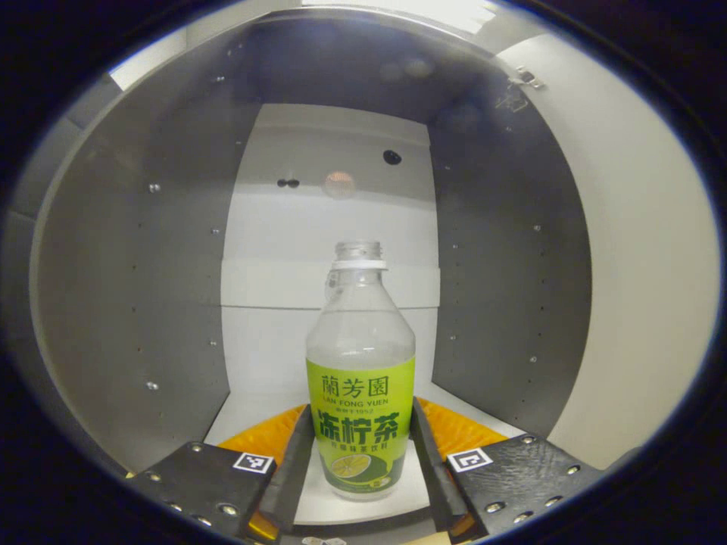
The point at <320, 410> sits 4 inches from the camera.
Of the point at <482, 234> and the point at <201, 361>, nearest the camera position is the point at <201, 361>.
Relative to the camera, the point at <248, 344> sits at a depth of 12 inches.
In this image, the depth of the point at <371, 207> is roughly 15 inches.
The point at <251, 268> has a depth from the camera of 13 inches.
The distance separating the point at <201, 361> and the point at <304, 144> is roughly 16 inches.
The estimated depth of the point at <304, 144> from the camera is 14 inches.
